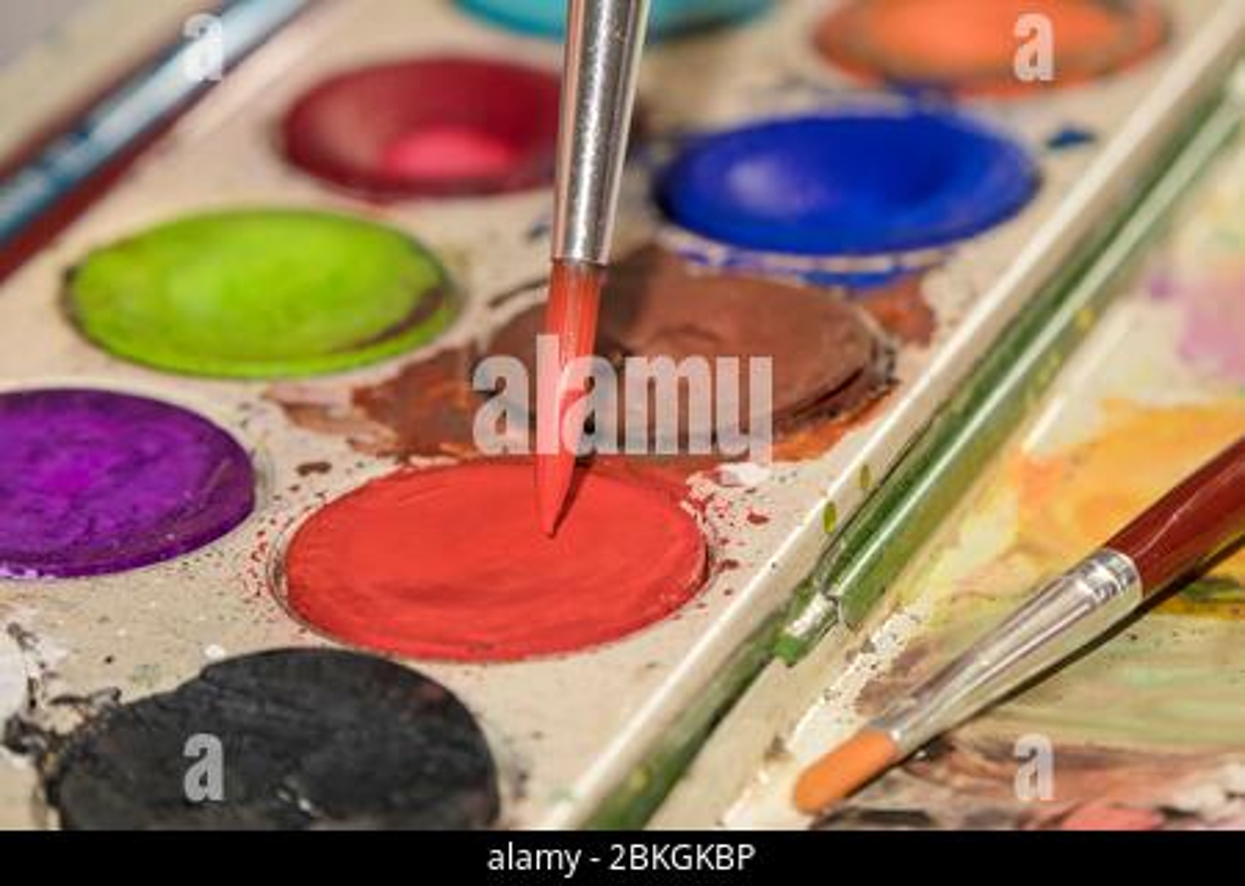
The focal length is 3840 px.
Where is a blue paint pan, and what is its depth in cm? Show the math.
Pixel: (847, 184)
Endpoints: (659, 192), (1038, 175)
Apparent size = sqrt((1038 - 659)**2 + (192 - 175)**2) = 379 px
Real size ~ 3.2 cm
Distance from the camera = focal length * real size / apparent size = 3840 * 3.2 / 379 = 32.4 cm
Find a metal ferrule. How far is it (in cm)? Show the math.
Pixel: (1019, 649)
Endpoints: (892, 737), (1135, 568)
Apparent size = sqrt((1135 - 892)**2 + (737 - 568)**2) = 296 px
Real size ~ 2.0 cm
Distance from the camera = focal length * real size / apparent size = 3840 * 2.0 / 296 = 25.9 cm
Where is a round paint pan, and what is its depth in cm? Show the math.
Pixel: (278, 754)
Endpoints: (40, 765), (488, 748)
Apparent size = sqrt((488 - 40)**2 + (765 - 748)**2) = 448 px
Real size ~ 2.8 cm
Distance from the camera = focal length * real size / apparent size = 3840 * 2.8 / 448 = 24.0 cm
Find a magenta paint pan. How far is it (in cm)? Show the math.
Pixel: (427, 128)
Endpoints: (283, 134), (557, 123)
Apparent size = sqrt((557 - 283)**2 + (134 - 123)**2) = 274 px
Real size ~ 2.4 cm
Distance from the camera = focal length * real size / apparent size = 3840 * 2.4 / 274 = 33.6 cm
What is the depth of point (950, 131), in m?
0.328
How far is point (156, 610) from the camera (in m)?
0.260
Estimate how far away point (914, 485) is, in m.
0.278
